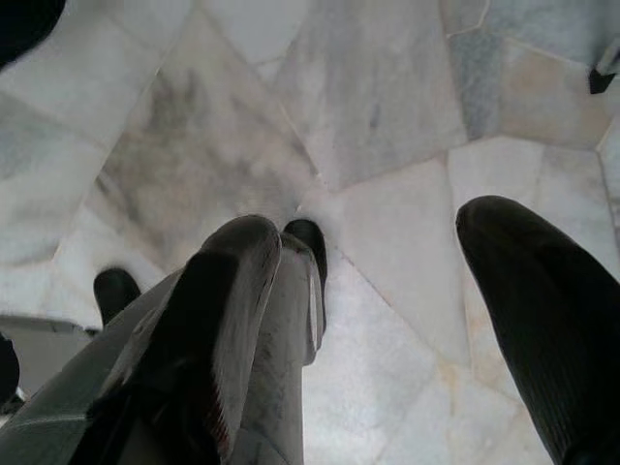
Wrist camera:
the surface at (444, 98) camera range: 24.2 in
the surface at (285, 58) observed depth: 24.5 in
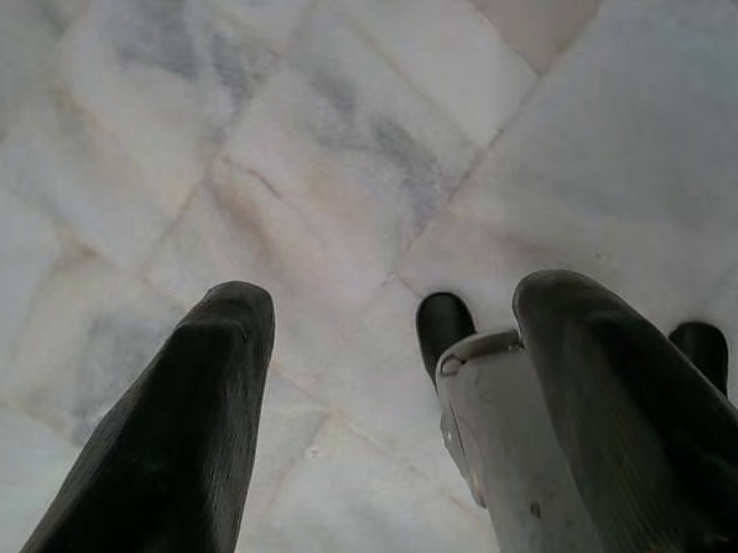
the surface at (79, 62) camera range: 26.1 in
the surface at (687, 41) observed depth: 23.6 in
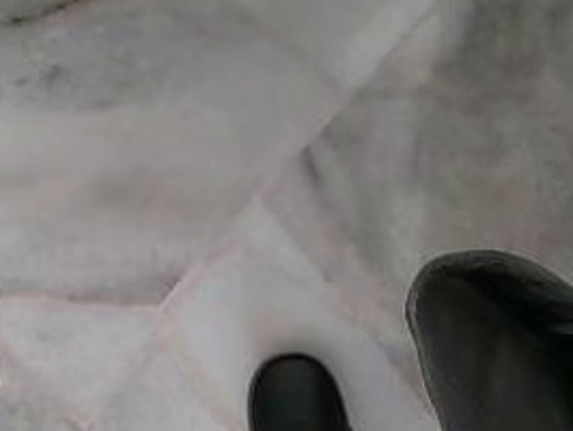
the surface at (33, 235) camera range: 25.5 in
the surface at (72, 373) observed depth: 25.3 in
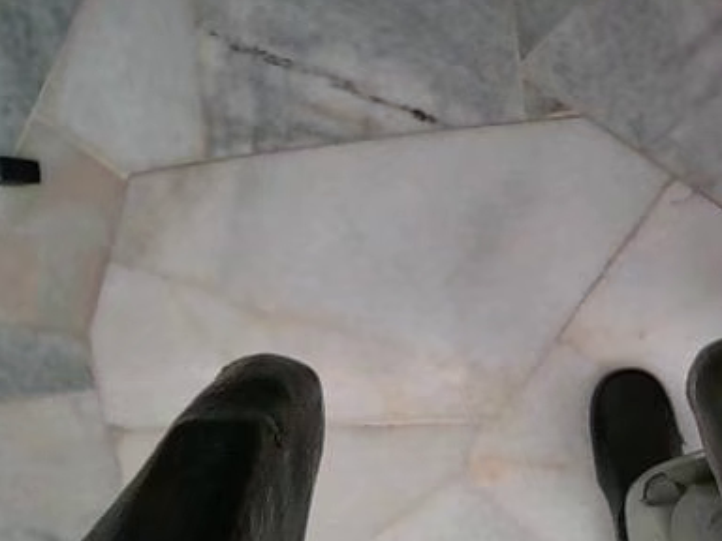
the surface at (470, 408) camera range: 25.8 in
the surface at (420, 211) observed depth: 26.7 in
